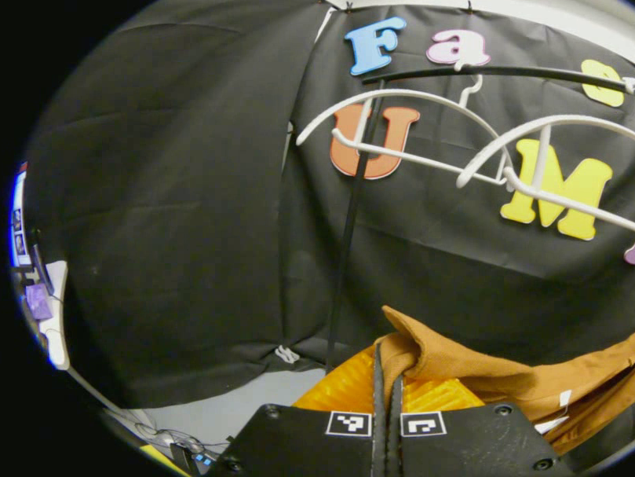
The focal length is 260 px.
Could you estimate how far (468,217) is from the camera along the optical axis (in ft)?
2.07

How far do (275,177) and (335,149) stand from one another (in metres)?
0.24

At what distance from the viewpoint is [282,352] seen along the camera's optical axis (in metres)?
1.07

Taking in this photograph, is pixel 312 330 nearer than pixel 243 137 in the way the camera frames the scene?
No

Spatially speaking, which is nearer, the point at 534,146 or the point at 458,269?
the point at 534,146

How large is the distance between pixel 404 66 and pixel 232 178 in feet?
2.35

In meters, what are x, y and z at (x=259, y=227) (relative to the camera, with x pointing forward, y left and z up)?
(0.914, 0.217, 0.045)

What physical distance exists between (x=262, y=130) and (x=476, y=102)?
27.86 inches

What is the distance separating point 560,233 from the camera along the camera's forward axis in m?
0.47

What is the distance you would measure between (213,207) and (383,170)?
1.855 ft

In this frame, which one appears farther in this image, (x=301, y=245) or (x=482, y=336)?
(x=301, y=245)

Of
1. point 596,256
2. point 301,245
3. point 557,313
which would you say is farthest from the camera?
point 301,245

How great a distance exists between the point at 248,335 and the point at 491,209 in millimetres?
1077

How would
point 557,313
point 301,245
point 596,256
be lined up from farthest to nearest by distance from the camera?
point 301,245
point 557,313
point 596,256

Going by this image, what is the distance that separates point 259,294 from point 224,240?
0.30 metres

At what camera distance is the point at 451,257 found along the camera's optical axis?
0.69m

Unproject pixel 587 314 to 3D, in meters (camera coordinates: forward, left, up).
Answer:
(0.436, -0.886, -0.320)

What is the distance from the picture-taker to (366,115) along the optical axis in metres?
0.21

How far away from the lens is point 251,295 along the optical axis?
96.8 cm

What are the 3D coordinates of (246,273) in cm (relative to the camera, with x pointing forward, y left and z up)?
(92.6, 27.8, -14.5)

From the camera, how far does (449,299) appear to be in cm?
71.9

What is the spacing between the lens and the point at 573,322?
47.4 cm

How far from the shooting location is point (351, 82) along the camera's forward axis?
745mm
